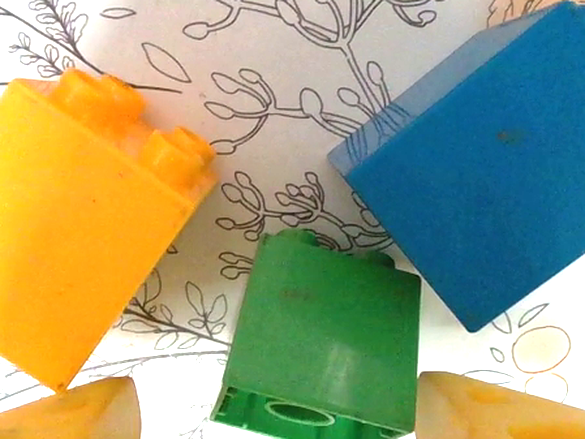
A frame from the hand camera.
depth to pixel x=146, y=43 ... 3.9 inches
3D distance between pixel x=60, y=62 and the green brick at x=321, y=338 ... 2.9 inches
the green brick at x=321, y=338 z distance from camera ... 3.4 inches
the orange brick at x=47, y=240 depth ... 2.9 inches
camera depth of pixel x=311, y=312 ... 3.5 inches
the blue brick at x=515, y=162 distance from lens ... 2.9 inches
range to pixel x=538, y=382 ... 4.5 inches
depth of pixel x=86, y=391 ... 3.2 inches
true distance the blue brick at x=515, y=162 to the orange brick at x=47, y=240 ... 2.7 inches
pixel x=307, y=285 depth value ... 3.5 inches
